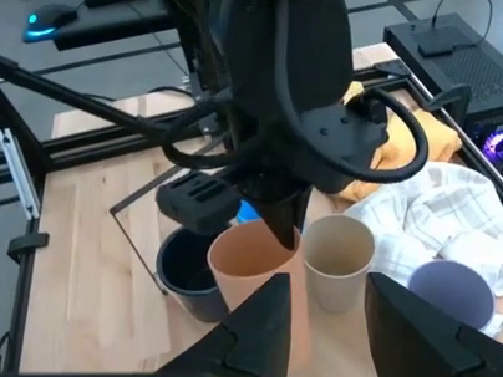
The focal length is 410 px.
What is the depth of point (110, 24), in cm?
101.5
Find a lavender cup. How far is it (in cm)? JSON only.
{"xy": [451, 295], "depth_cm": 40.1}
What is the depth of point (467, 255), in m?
0.567
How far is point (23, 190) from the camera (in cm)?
67.7
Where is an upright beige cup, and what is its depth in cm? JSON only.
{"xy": [339, 256], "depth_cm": 48.3}
